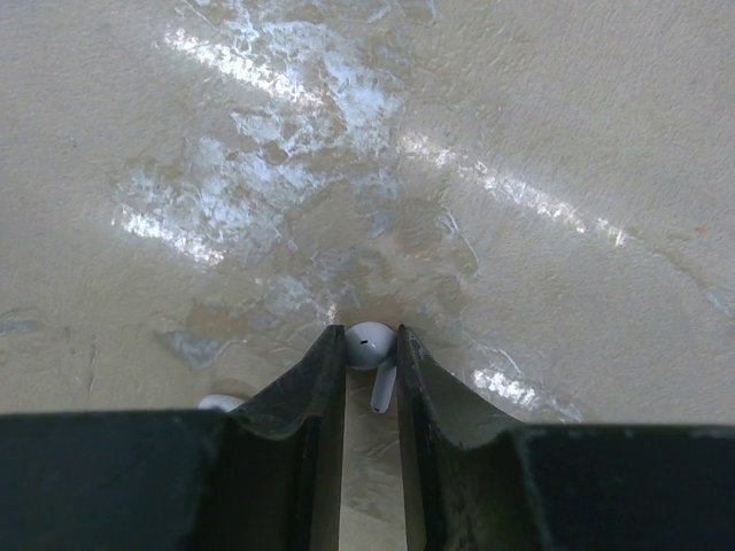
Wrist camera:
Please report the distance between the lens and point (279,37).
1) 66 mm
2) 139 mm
2)

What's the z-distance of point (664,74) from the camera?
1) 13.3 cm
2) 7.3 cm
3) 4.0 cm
1)

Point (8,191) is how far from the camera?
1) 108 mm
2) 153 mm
2)

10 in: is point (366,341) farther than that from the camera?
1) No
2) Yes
1)

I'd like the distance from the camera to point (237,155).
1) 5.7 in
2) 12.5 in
1)

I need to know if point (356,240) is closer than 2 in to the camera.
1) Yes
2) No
2)

